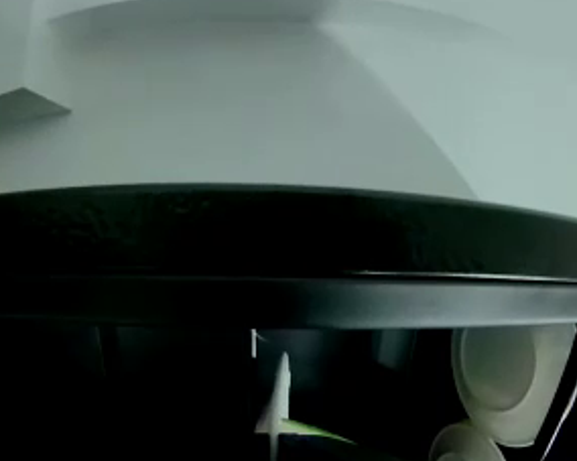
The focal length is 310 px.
**Question:** which is nearer, point (96, 163) or point (513, 419)
**Answer:** Point (513, 419) is the nearer one.

**Question:** How far does point (59, 100) lie from the point of view of this shot?
**Answer:** It's 37.3 centimeters away.

**Question:** Work out how far point (462, 348) is from the camera's viewpoint.
**Answer:** Somewhere near 25.8 centimeters.

**Question:** Is point (31, 49) at less than 70 centimeters from the camera? (Y/N)
**Answer:** Y

**Question:** For this image, determine the depth of point (480, 425).
**Answer:** Point (480, 425) sits about 21.9 centimeters away.

**Question:** What distance is point (106, 90) from the camera at?
**Answer:** 38.7 centimeters, roughly.

